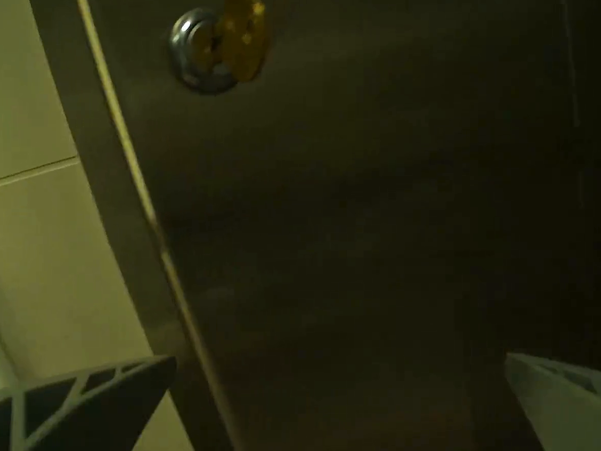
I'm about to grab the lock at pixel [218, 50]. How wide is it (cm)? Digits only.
5.9
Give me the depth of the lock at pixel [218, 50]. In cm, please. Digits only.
27.6
